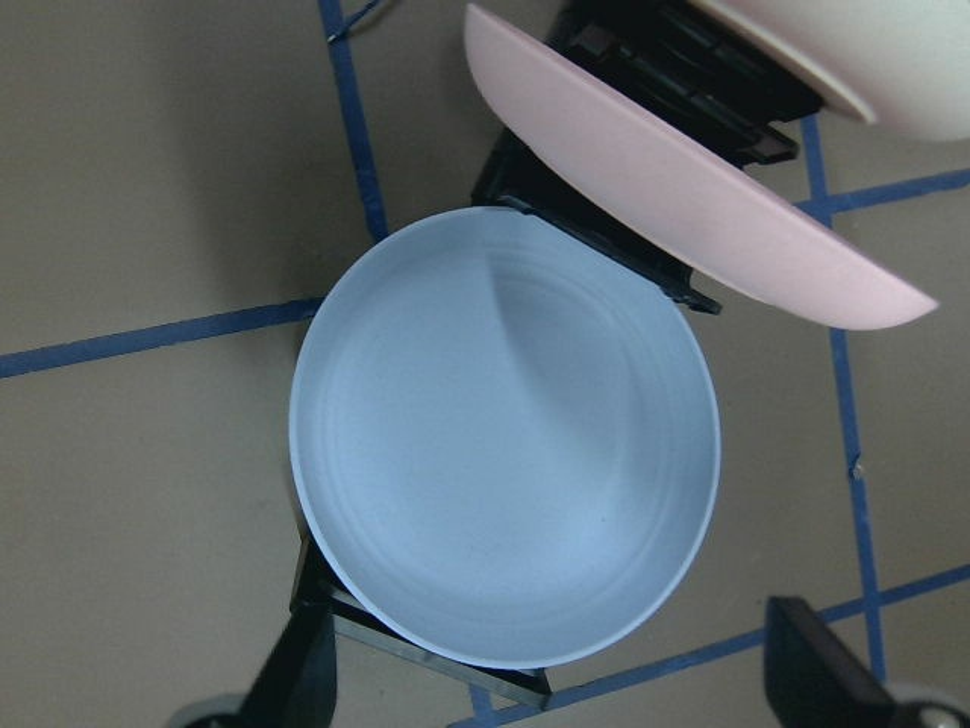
1. For a straight-on approach to the blue plate at <499, 440>, what lateral and vertical repositioning does the gripper need first in centimetres?
Go 1 cm left and 0 cm up.
2. Given the gripper's current pointing direction, how far ahead of the fingertips is the pink plate at <682, 182> in centimetres?
Around 4 cm forward.
3. What's the approach distance from the fingertips to the blue plate at <499, 440> in centimetres?
18 cm along the approach axis.
